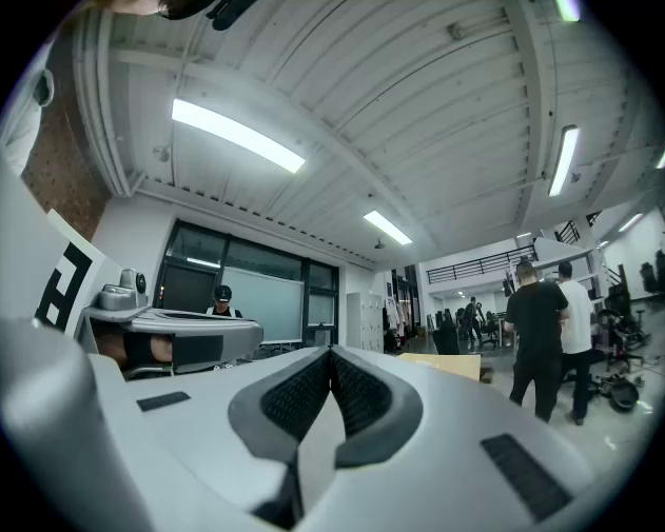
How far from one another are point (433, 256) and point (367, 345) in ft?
8.320

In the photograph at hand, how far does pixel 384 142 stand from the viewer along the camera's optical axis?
1.314 m

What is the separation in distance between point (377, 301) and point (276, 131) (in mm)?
3646

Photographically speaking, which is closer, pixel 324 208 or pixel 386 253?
pixel 324 208

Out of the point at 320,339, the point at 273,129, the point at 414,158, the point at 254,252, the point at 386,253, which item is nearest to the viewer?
the point at 273,129

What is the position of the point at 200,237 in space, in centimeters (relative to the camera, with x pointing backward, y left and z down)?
(-217.4, 216.9, -47.5)

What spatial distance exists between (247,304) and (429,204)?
10.970ft

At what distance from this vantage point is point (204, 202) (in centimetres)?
197.0

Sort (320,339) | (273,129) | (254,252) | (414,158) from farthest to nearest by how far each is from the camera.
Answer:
1. (320,339)
2. (254,252)
3. (414,158)
4. (273,129)

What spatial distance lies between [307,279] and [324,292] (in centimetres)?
52.6

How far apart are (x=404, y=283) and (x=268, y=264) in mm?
4551

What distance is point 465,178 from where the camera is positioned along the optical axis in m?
1.541

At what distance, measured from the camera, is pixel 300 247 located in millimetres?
3067

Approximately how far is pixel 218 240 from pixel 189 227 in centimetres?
55.3

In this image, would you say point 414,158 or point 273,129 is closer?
point 273,129

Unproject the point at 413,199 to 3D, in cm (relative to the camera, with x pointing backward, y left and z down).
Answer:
(-205.5, -116.3, -95.5)

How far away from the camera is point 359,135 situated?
4.141ft

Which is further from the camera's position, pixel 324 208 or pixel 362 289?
pixel 362 289

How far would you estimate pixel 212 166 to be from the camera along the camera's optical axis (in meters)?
1.478

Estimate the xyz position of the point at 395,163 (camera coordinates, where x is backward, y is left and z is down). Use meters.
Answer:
(-1.538, -0.704, -1.140)

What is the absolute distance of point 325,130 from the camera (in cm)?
112.4

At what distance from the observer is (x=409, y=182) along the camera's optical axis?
69.83 inches

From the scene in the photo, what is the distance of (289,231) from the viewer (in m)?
2.890
